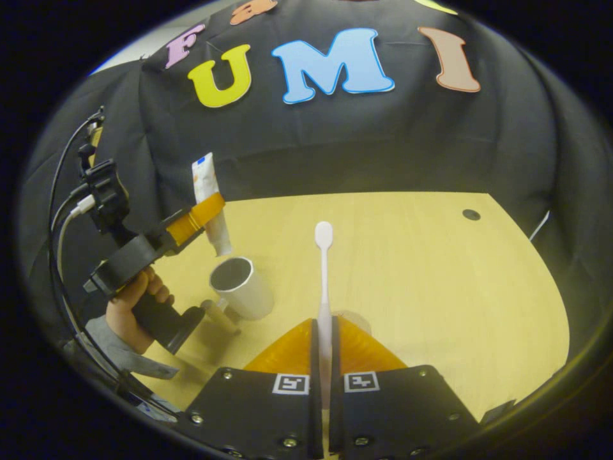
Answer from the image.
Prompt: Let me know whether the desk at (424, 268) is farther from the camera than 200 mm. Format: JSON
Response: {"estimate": true}

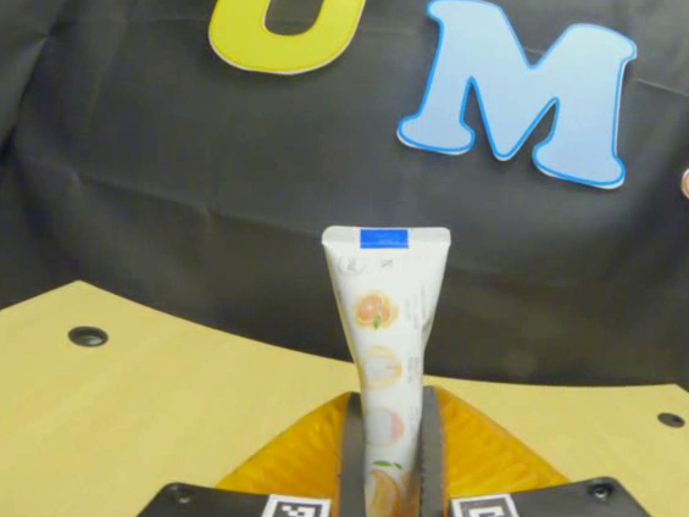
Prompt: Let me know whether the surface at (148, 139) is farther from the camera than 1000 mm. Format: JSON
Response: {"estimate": false}

